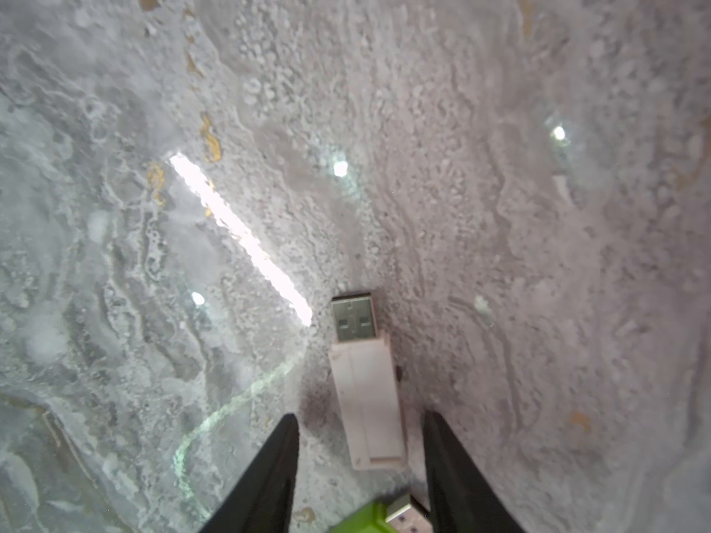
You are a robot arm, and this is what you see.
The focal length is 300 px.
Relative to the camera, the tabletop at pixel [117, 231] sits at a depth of 9.2 centimetres.
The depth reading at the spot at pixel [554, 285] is 8.1 centimetres.
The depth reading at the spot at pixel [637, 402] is 8.8 centimetres.
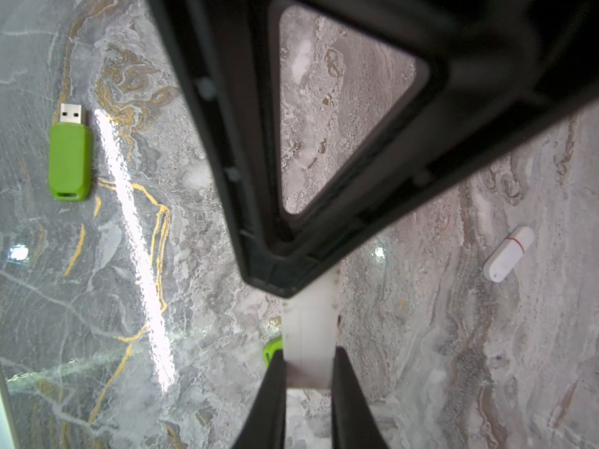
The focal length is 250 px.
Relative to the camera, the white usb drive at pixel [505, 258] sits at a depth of 21.1 centimetres.
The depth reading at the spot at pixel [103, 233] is 16.7 centimetres.
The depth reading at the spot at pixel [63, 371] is 16.3 centimetres.
